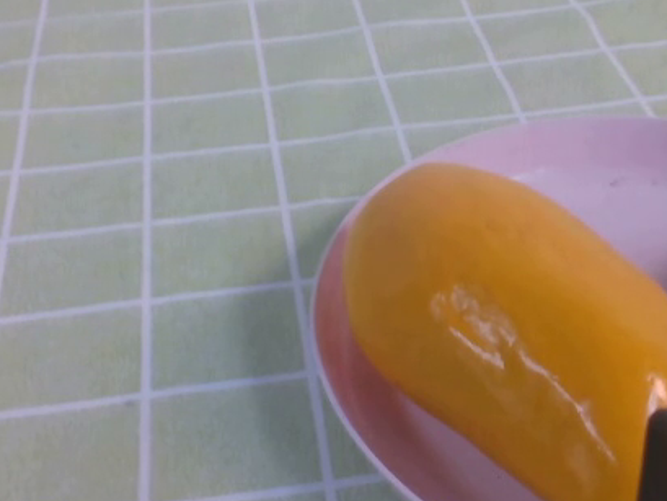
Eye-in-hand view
1. Point (587, 139) vs point (38, 369), which is nearer the lens?
point (38, 369)
2. Point (543, 356) vs point (98, 165), which is nearer the lens?
point (543, 356)
3. What's the depth of point (477, 82) in this frame? Use cm.
approx. 40.4 cm
4. What's the z-distance of point (203, 185) from the camera? Use cm.
approx. 36.2 cm
